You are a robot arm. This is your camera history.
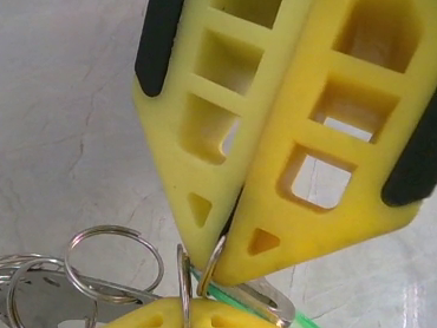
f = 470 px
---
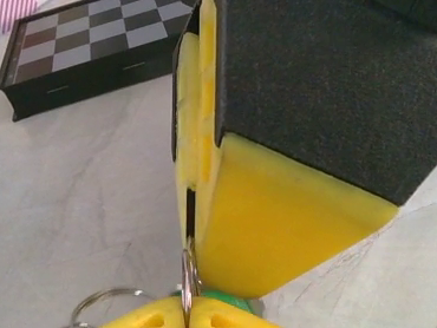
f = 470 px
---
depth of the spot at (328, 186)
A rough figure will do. about 81 mm
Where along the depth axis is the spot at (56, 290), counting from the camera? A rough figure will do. about 295 mm
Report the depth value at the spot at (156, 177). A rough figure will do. about 360 mm
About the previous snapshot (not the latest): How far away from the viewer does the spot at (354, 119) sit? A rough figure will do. about 74 mm
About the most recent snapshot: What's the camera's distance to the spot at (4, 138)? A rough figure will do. about 446 mm
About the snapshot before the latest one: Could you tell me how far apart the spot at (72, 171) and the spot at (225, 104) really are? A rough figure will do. about 224 mm
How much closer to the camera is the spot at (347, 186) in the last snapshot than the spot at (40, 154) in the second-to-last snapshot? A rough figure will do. 203 mm
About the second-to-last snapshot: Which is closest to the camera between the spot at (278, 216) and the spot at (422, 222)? the spot at (278, 216)
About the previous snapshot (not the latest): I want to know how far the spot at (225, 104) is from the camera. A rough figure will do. about 74 mm
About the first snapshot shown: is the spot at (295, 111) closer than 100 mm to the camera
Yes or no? yes
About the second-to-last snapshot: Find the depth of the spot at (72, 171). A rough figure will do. about 278 mm
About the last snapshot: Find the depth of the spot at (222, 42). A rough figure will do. about 78 mm
